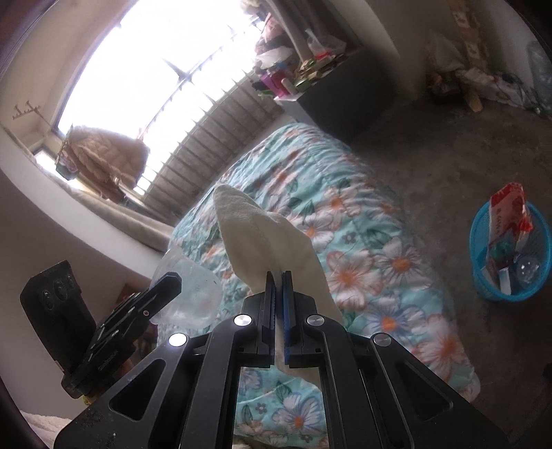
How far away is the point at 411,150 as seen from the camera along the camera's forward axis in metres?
0.825

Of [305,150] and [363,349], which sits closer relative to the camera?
[363,349]

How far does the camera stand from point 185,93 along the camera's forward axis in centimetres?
182.4

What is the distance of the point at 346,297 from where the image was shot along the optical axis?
21.0 cm

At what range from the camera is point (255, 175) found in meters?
0.466

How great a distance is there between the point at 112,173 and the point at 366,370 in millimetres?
2055

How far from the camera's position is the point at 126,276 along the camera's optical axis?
109.5 cm

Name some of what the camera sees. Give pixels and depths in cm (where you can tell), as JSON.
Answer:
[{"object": "cream cloth", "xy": [262, 238], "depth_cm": 12.3}, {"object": "blue basket", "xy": [483, 287]}]

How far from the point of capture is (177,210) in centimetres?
260.4

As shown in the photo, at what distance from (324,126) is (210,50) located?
174.4 cm

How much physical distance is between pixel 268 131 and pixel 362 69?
1.466 meters

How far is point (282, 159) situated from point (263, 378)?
38.9 cm

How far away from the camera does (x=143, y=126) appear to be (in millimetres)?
1846

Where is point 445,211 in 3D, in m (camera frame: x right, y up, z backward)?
(0.599, 0.057, -0.600)

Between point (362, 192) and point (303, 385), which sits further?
point (362, 192)

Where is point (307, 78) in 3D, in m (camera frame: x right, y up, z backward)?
(0.137, 0.754, -0.888)

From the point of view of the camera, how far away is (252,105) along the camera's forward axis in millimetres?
2123

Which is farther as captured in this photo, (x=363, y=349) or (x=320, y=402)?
(x=320, y=402)
